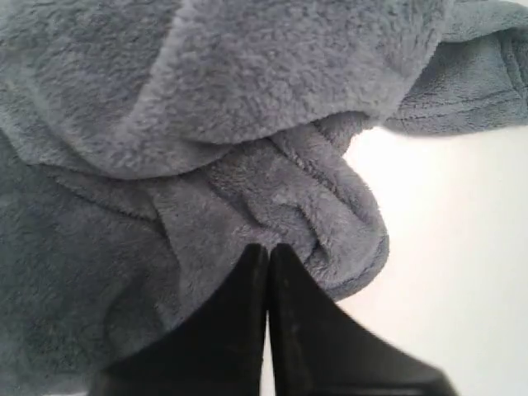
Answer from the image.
How far does the TCP still need to travel forward to reach the level of the towel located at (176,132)?
=> 0.048m
My fingers vs the towel: how far apart, left to right?
=> Left by 0.033m
